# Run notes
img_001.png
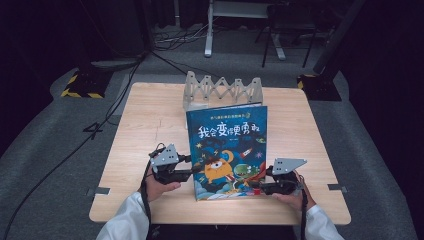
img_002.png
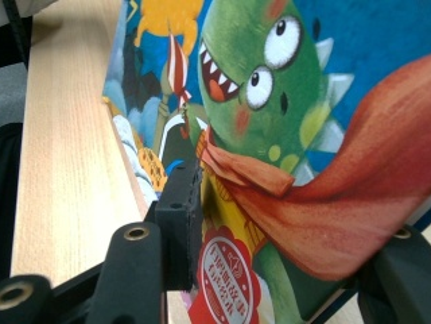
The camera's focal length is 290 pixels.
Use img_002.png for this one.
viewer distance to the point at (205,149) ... 109 millimetres
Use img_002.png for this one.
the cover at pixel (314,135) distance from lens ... 67 millimetres
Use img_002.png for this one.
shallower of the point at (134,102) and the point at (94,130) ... The point at (134,102)
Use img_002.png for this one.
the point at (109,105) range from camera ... 225 millimetres
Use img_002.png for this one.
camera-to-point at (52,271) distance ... 152 millimetres
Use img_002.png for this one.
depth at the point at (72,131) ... 221 millimetres
